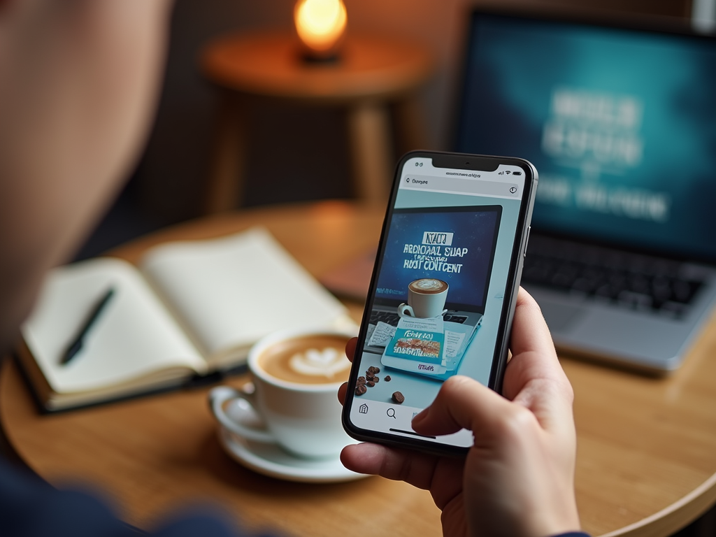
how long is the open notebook ~11.5 inches.
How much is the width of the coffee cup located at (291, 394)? ~4.2 inches.
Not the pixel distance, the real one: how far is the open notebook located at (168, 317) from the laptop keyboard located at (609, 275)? ~18.0 inches.
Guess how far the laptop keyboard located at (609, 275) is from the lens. ~48.9 inches.
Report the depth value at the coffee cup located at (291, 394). ~36.0 inches.
